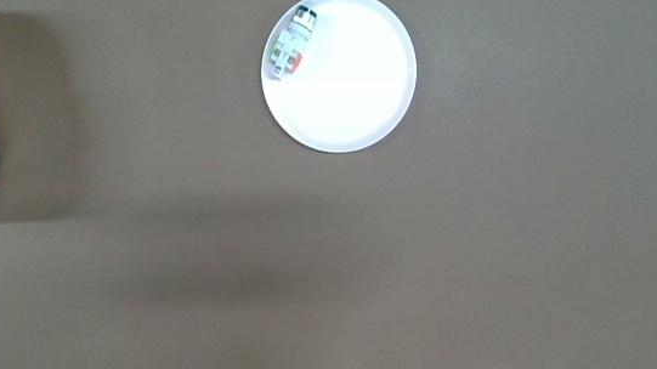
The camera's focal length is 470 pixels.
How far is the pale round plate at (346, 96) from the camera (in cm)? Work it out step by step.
Physical span ~ 18.4 cm
Edges: (261, 71), (415, 71)
Apparent span = 415 - 261 = 154 px
Distance = focal length * physical span / apparent span = 470 * 18.4 / 154 = 56.2 cm
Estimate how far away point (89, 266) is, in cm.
63.6
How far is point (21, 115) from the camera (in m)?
0.59
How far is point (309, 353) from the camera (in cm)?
65.8
